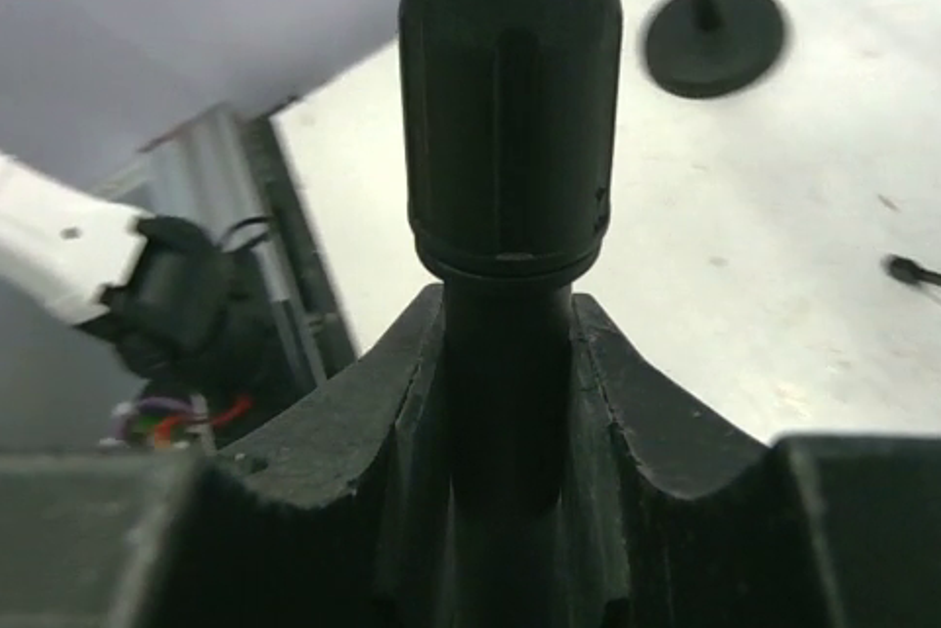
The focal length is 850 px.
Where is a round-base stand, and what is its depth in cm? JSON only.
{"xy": [705, 63], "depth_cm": 62.1}
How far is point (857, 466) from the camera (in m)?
0.033
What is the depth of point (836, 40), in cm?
61.0
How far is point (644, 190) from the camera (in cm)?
59.3
